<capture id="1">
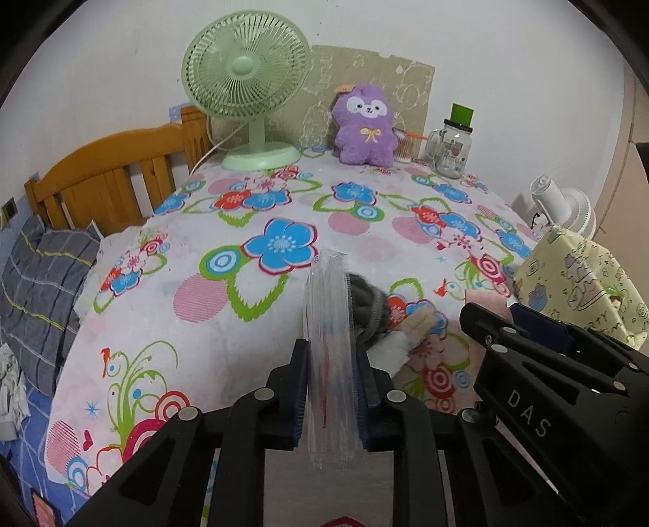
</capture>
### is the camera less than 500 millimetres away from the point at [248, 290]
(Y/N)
Y.

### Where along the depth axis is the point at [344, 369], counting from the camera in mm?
I'd estimate 98 millimetres.

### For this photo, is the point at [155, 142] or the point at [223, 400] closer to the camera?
The point at [223, 400] is closest.

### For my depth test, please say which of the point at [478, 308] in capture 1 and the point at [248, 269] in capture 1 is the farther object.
the point at [248, 269] in capture 1

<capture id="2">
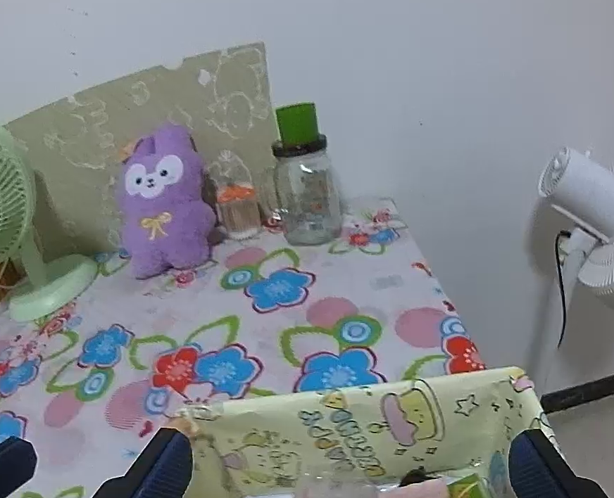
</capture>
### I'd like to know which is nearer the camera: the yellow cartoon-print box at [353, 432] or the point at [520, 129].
The yellow cartoon-print box at [353, 432] is nearer the lens.

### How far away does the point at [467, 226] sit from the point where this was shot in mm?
Close to 750 millimetres.

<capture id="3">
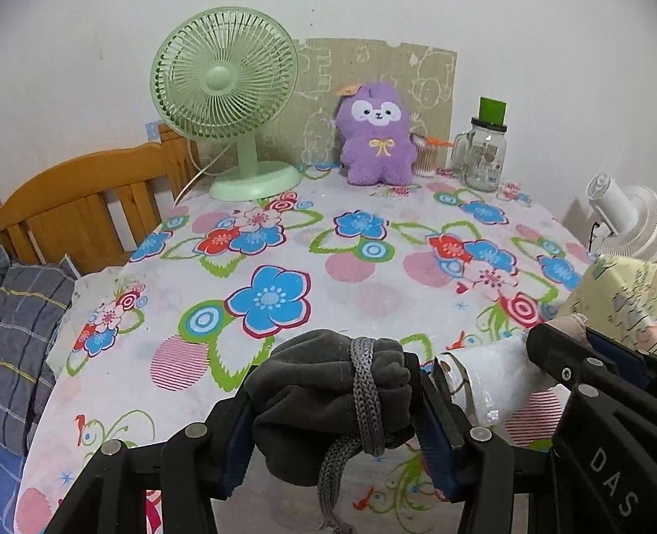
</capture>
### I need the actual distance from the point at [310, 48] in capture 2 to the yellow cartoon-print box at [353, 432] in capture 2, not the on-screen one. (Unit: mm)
My estimate is 560 millimetres.

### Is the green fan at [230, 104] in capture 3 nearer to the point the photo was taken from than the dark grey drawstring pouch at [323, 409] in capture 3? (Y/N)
N.

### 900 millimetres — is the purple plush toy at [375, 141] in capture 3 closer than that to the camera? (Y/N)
Y.

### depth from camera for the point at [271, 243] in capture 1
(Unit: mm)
The depth is 271 millimetres.

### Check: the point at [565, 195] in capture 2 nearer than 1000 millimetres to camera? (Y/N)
Y.

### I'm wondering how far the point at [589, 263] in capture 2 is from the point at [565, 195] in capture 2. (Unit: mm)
About 139 millimetres.

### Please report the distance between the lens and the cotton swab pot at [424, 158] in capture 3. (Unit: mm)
556 millimetres.

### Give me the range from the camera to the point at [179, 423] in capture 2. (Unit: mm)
I'd say 214 millimetres.

